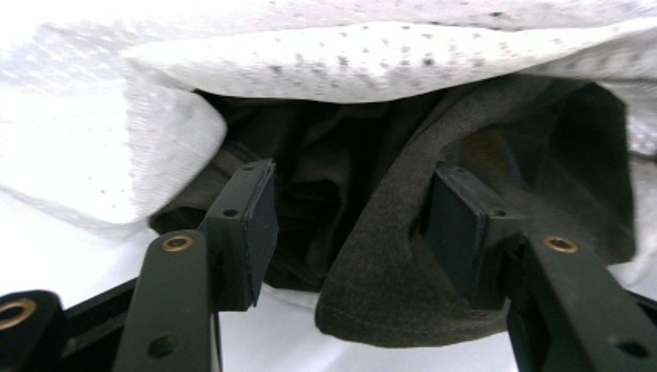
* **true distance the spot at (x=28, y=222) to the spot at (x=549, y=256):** 221 millimeters
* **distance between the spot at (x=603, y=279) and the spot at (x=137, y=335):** 80 millimeters
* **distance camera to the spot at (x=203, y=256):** 68 millimeters
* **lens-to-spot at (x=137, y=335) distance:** 52 millimeters
